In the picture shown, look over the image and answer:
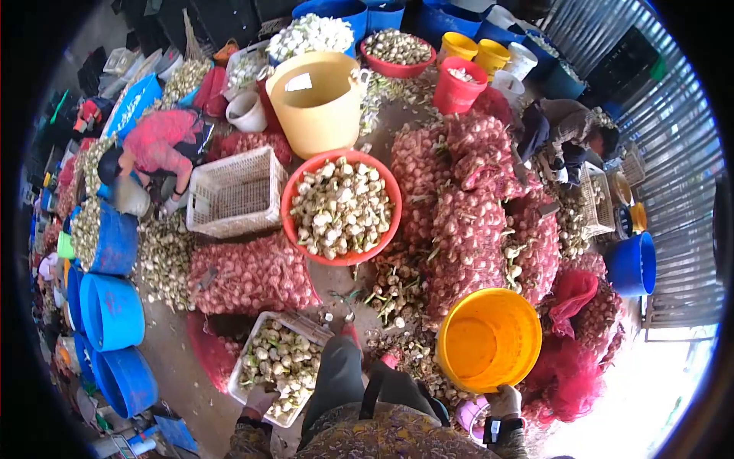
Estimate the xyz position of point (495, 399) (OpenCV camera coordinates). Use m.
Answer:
(0.303, 0.419, 0.416)

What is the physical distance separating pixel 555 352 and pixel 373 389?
123.1 centimetres

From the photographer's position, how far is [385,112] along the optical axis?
4.484ft

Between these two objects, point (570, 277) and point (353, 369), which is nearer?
point (353, 369)

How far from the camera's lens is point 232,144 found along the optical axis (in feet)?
3.974

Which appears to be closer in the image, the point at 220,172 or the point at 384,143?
the point at 220,172

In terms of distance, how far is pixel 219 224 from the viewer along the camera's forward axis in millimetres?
965

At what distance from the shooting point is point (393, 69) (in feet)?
4.369

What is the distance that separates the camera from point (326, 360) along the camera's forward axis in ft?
1.957

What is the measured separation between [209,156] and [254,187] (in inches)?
19.94

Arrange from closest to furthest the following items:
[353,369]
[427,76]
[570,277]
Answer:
[353,369], [570,277], [427,76]

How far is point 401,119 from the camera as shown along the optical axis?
1.382 m

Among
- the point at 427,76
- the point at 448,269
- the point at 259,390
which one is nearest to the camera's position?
the point at 259,390

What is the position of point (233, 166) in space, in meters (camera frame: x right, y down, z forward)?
(-0.731, -0.342, 1.031)

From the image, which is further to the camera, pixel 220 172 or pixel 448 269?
pixel 220 172

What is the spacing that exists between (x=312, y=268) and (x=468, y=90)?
137.0 cm

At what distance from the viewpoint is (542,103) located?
3.408 feet

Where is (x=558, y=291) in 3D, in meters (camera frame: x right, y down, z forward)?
(1.146, 0.368, 1.087)

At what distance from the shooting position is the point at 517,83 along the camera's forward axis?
131.3cm

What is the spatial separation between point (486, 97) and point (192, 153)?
6.314 ft

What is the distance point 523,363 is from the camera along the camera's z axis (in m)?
0.487

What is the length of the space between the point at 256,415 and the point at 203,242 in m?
1.139

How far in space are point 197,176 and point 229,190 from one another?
0.809 feet
